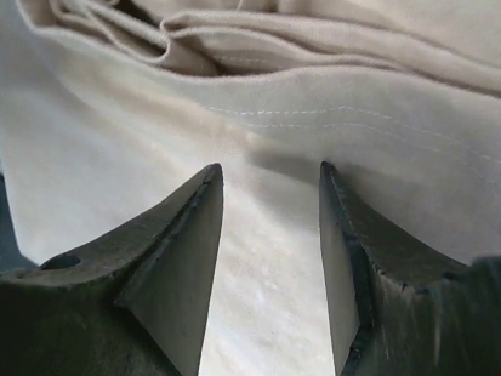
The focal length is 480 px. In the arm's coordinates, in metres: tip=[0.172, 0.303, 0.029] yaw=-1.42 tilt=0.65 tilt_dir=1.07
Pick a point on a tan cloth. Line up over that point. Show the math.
Tan cloth: at (371, 3)
Where the gripper would land: (292, 157)
Error right in the image ≈ 0.024 m
Error up in the image ≈ 0.055 m
Image right, in the arm's axes = (cos(yaw), sin(yaw)) = (cos(-1.42), sin(-1.42)) = (0.150, -0.989)
Image up, in the arm's axes = (-sin(yaw), cos(yaw)) = (0.989, 0.150)
Move = error right * image right + error up * image up = 0.024 * (0.150, -0.989) + 0.055 * (0.989, 0.150) = (0.058, -0.015) m
Goal = tip + move = (0.172, 0.303) + (0.058, -0.015) = (0.230, 0.288) m
Distance to move = sqrt(0.058^2 + (-0.015)^2) = 0.060 m
Lined up before the move (within 0.02 m)? 0.060 >= 0.02, so no
